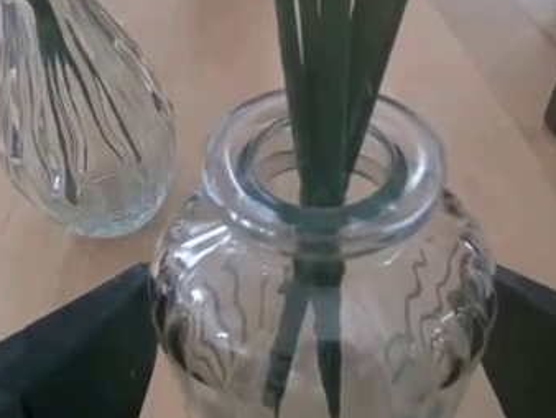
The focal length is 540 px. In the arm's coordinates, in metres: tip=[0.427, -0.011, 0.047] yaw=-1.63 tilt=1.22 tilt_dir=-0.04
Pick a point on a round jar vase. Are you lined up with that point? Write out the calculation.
Round jar vase: pixel (319, 316)
Going straight down, the gripper lands at: (323, 291)
Error right in the image ≈ -0.002 m
Error up in the image ≈ -0.020 m
Image right, in the arm's axes = (cos(yaw), sin(yaw)) = (cos(-1.63), sin(-1.63)) = (-0.059, -0.998)
Image up, in the arm's axes = (-sin(yaw), cos(yaw)) = (0.998, -0.059)
Move = error right × image right + error up × image up = -0.002 × (-0.059, -0.998) + (-0.020) × (0.998, -0.059) = (-0.020, 0.003) m
Goal = tip + move = (0.427, -0.011) + (-0.020, 0.003) = (0.407, -0.008) m
Length of the move = √((-0.020)² + 0.003²) = 0.02022 m
Lined up (within 0.02 m)? 0.02022 ≥ 0.02, so no
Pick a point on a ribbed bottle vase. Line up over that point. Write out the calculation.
Ribbed bottle vase: pixel (69, 88)
Going straight down, the gripper lands at: (323, 291)
Error right in the image ≈ -0.073 m
Error up in the image ≈ 0.076 m
Image right, in the arm's axes = (cos(yaw), sin(yaw)) = (cos(-1.63), sin(-1.63)) = (-0.059, -0.998)
Image up, in the arm's axes = (-sin(yaw), cos(yaw)) = (0.998, -0.059)
Move = error right × image right + error up × image up = -0.073 × (-0.059, -0.998) + 0.076 × (0.998, -0.059) = (0.080, 0.068) m
Goal = tip + move = (0.427, -0.011) + (0.080, 0.068) = (0.507, 0.057) m
Length of the move = √(0.080² + 0.068²) = 0.105 m
Lined up to begin with (within 0.02 m)? 0.105 ≥ 0.02, so no
